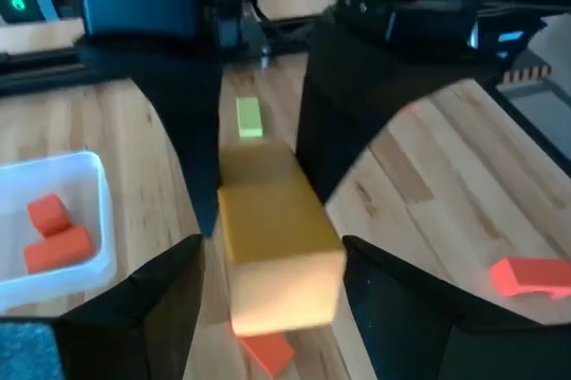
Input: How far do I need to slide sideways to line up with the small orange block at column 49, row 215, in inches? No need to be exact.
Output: 8in left.
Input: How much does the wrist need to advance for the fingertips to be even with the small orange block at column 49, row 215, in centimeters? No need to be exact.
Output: About 22cm.
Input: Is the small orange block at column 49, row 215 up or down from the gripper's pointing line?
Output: Down.
